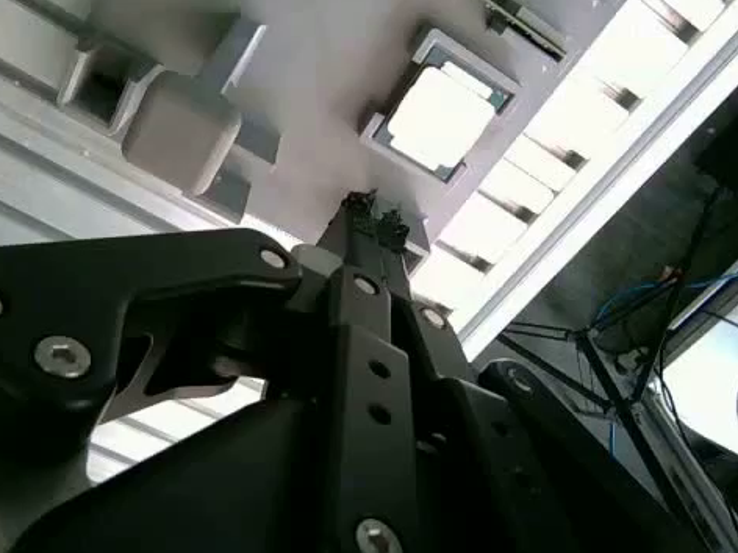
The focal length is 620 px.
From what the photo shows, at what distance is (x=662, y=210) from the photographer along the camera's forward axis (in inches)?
53.60

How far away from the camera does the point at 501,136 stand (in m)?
0.34

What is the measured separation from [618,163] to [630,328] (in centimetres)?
122.3

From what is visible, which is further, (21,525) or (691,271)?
(691,271)

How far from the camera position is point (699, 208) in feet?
4.47

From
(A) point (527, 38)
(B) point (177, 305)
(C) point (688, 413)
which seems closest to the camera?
(B) point (177, 305)

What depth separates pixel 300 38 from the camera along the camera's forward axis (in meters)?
0.30

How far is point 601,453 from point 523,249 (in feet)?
0.92

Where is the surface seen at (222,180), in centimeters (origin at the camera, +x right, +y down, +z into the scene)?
(-7.8, -5.1, 32.6)

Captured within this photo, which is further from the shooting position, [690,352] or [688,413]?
[688,413]

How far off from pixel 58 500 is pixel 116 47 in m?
0.28

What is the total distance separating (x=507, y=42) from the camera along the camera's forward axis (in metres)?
0.31

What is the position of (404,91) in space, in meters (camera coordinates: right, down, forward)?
(0.017, -0.091, 0.309)

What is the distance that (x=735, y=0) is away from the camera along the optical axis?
1.040ft

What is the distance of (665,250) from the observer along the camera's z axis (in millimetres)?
1417

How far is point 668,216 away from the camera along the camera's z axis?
1.37 m

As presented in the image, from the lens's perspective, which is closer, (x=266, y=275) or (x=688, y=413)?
(x=266, y=275)

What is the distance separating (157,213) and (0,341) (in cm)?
30.1

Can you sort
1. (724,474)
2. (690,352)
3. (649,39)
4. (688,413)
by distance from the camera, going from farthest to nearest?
(724,474) → (688,413) → (690,352) → (649,39)

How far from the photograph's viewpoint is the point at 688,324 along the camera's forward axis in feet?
4.41

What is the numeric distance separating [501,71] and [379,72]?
0.06 metres

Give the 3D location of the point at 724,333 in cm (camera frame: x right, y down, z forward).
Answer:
(73.8, 11.9, 135.2)

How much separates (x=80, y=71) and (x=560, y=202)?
26.3cm
